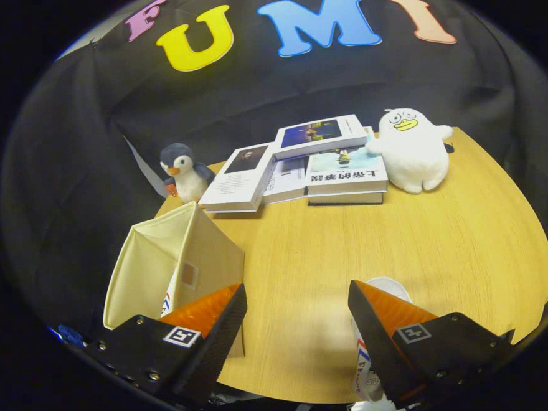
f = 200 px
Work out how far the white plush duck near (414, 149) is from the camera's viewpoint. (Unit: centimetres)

31.3 cm

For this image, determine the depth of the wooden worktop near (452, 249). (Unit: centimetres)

25.0 cm

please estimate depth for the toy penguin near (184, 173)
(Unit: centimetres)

54.9 cm

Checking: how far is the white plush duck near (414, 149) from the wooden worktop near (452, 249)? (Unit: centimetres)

22.9 cm

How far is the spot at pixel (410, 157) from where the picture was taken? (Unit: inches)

12.8 in

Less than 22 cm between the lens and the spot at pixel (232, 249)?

No

